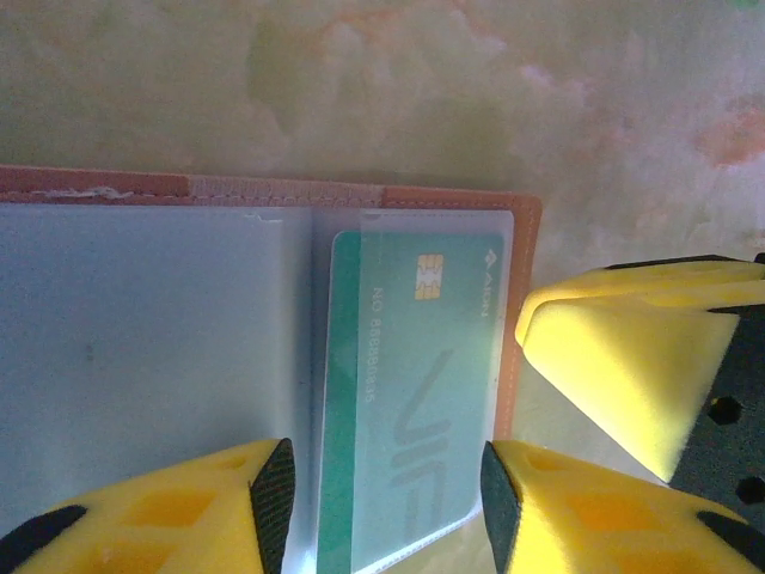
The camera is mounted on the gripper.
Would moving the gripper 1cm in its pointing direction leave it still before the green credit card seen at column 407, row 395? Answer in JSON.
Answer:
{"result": true}
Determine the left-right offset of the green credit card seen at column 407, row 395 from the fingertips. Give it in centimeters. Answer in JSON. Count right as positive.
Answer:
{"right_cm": 0.5}
